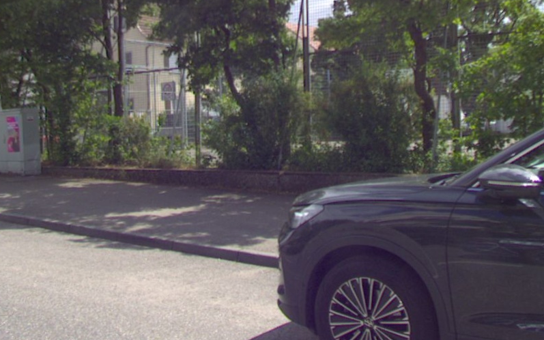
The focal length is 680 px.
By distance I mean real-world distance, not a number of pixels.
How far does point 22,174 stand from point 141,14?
5124mm

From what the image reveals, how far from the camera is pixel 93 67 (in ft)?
48.9

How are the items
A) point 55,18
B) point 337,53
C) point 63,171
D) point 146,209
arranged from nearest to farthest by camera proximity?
point 146,209 < point 337,53 < point 55,18 < point 63,171

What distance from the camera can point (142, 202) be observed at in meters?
11.6

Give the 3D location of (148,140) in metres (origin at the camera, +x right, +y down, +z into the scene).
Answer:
(-2.77, -0.64, 15.11)

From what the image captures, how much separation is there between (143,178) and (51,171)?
10.3ft

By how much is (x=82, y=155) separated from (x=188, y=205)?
5464 millimetres

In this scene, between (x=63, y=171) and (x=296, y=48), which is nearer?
(x=296, y=48)

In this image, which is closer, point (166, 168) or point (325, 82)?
point (325, 82)

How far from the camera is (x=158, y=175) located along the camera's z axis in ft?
44.8

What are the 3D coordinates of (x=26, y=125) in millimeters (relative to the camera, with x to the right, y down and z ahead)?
(-5796, -1008, 15680)

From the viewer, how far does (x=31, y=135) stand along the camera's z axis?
621 inches

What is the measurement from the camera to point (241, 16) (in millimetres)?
12311

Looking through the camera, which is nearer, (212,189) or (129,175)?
(212,189)

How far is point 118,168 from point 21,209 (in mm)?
4351

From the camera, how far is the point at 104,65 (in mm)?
14855

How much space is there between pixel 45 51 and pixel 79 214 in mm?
5980

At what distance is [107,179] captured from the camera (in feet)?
47.9

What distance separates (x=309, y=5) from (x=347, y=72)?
200cm

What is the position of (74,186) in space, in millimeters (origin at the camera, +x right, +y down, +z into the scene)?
(-4207, 336, 14233)

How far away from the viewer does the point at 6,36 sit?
15.5 metres

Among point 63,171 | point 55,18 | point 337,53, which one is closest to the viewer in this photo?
point 337,53

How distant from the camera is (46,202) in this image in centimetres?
1176
